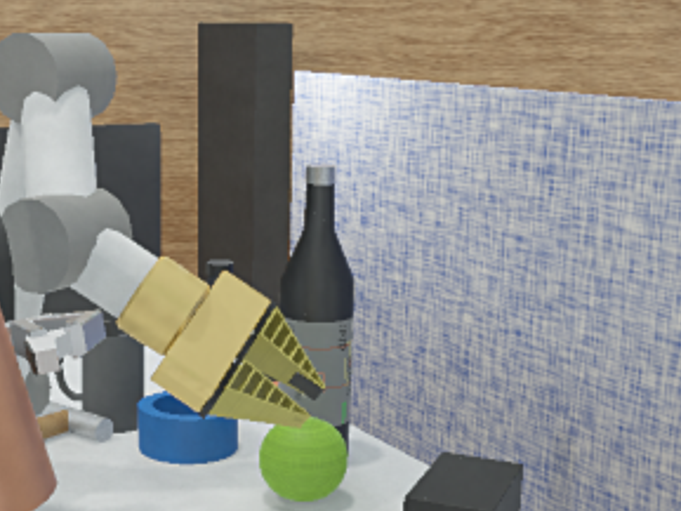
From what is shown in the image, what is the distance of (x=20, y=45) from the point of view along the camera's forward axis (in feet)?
3.169

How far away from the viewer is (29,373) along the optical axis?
1.091 meters

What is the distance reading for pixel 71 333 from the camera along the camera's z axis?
0.503m

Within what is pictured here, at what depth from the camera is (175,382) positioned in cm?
89.1

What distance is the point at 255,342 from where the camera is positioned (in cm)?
94.7

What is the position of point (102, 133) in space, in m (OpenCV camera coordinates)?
(-0.337, -0.173, 1.696)

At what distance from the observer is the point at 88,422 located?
4.119ft

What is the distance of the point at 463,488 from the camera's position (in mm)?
1032

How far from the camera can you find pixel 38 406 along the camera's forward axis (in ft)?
3.619

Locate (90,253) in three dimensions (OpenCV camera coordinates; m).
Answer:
(-0.190, -0.002, 0.904)

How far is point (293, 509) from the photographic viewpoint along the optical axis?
1101 millimetres
